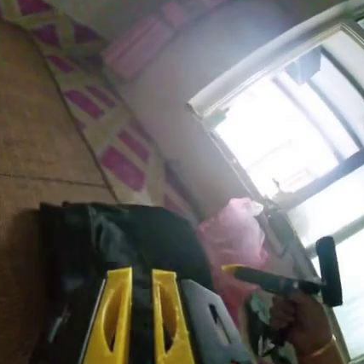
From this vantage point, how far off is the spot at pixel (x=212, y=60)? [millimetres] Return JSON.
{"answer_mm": 1693}
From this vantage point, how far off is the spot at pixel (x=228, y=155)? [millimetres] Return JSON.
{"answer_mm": 1607}
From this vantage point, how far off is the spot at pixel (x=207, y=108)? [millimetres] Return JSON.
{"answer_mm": 1727}
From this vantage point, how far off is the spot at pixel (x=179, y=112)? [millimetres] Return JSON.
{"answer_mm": 1724}
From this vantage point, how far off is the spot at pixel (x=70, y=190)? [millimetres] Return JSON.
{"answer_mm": 579}
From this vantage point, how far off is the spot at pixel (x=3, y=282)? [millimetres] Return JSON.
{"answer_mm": 278}
